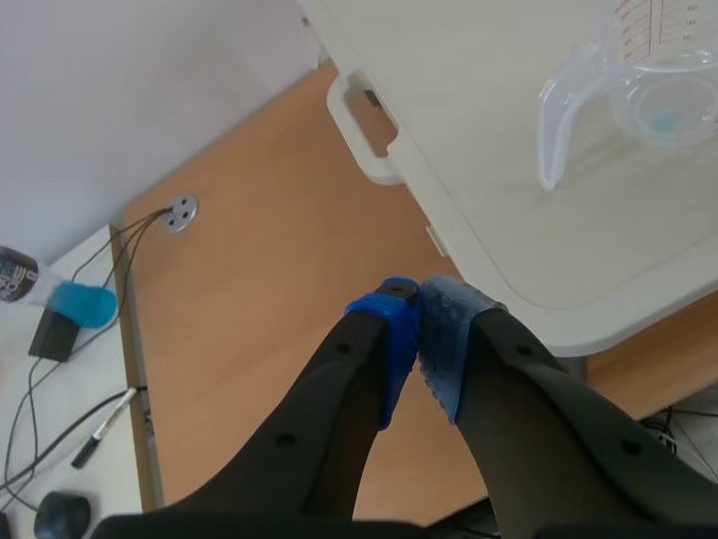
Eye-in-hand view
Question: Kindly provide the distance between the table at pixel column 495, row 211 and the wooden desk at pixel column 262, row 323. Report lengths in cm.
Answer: 41.0

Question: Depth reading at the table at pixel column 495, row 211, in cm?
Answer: 33.1

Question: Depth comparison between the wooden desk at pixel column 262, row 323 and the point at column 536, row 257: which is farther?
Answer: wooden desk at pixel column 262, row 323

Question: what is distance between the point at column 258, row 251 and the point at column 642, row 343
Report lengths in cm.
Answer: 50.1

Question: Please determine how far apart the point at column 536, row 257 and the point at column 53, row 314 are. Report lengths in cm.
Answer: 73.9

